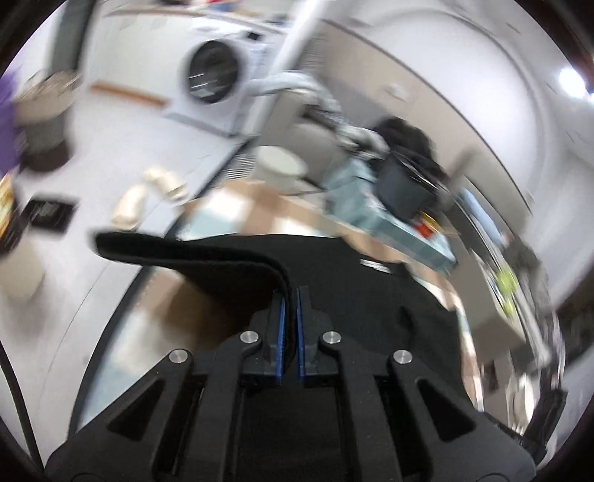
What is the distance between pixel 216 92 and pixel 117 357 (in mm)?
1747

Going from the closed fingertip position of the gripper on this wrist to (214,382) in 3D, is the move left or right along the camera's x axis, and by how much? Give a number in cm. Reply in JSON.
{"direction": "left", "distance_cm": 2.1}

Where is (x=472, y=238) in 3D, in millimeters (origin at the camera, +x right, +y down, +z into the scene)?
(1903, 42, 1807)

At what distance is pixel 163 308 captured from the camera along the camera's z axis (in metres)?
0.201

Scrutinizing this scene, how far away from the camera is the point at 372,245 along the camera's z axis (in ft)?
1.540

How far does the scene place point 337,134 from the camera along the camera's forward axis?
145.3 cm

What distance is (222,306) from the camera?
22.2 cm

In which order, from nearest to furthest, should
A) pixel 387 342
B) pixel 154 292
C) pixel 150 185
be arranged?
1. pixel 154 292
2. pixel 387 342
3. pixel 150 185

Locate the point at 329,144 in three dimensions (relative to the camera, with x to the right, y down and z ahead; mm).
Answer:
(263, -585, 1400)

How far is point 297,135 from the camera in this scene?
55.05 inches

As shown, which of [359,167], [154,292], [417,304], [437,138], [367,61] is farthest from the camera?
[437,138]

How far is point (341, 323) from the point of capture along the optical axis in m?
0.275

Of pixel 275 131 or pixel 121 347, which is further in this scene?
pixel 275 131

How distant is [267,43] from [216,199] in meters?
1.560

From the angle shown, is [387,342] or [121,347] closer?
[121,347]

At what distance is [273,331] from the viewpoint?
0.077m

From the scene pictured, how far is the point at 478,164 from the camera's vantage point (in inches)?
84.79

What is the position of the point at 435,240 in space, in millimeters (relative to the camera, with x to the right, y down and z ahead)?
(747, 30, 995)

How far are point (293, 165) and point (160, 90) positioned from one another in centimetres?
146.0

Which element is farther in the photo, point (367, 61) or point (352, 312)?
point (367, 61)

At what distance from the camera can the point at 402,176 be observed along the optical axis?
85.0cm

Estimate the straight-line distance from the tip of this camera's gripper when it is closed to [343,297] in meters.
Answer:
0.203

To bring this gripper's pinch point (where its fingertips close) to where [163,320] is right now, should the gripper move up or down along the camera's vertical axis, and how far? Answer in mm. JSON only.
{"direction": "down", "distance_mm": 51}

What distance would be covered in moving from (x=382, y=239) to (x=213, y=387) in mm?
969

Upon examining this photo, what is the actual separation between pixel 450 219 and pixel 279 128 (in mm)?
2317

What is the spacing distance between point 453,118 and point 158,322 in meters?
3.078

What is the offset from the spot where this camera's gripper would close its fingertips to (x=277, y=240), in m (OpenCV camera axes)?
(-0.016, -0.026, 0.205)
